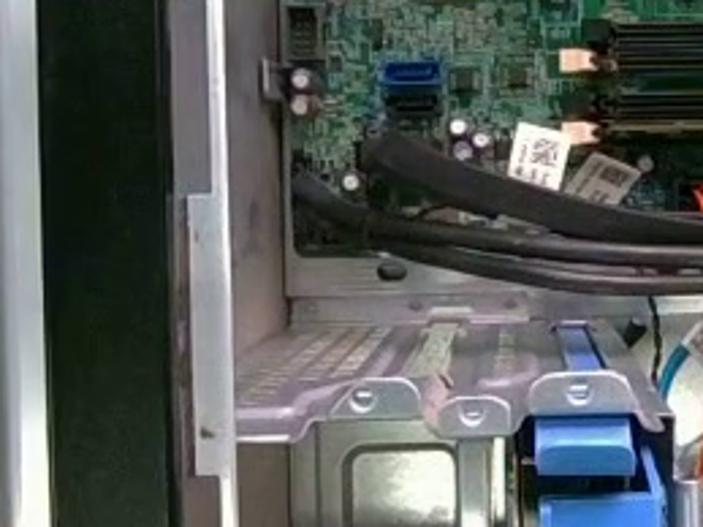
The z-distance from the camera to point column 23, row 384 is 36.0 centimetres.
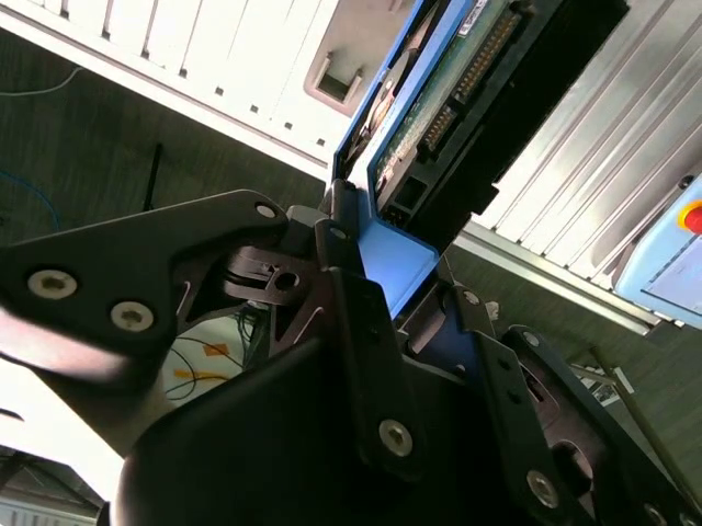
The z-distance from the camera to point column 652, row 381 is 179.7 centimetres.
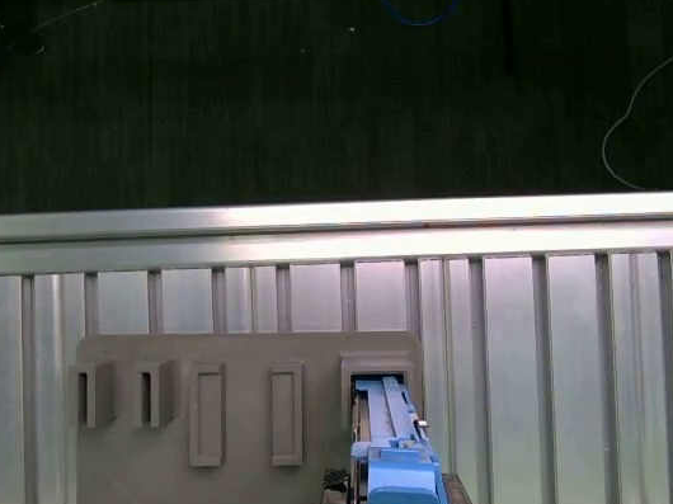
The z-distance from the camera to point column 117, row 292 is 31.5 centimetres.
